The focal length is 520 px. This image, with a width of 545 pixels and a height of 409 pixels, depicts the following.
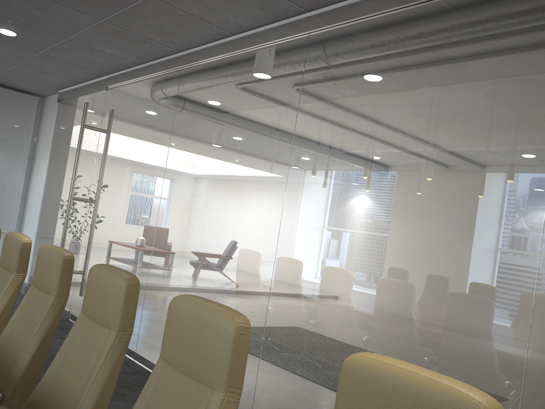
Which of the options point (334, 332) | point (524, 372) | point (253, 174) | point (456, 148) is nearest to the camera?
point (524, 372)

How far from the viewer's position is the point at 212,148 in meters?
5.09

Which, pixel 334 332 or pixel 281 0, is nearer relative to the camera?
pixel 334 332

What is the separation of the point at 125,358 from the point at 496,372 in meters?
4.18

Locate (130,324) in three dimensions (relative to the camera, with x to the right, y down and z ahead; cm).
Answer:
(-63, 53, 229)

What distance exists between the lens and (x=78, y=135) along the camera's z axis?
7855 mm

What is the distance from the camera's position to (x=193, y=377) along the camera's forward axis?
177cm

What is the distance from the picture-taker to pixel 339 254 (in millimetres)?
3689

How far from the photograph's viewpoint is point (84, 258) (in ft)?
23.1

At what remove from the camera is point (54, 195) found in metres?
8.27

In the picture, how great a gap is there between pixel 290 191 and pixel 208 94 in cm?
172

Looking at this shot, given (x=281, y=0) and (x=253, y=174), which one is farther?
(x=253, y=174)

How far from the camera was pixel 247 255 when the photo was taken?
4447 mm

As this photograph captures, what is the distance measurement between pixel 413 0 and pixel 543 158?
1.43 m

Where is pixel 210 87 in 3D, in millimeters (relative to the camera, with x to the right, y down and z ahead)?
(-636, -1196, 5295)

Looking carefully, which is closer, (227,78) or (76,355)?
(76,355)

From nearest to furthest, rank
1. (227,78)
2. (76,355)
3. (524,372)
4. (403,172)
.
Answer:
(76,355) → (524,372) → (403,172) → (227,78)

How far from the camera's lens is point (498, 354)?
9.09 feet

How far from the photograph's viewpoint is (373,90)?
3686 millimetres

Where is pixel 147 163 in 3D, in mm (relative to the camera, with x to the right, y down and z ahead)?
(-1455, -482, 6055)

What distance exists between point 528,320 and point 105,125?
6001mm

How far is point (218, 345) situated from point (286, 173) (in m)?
2.66

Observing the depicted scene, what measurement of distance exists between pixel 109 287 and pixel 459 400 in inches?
65.0
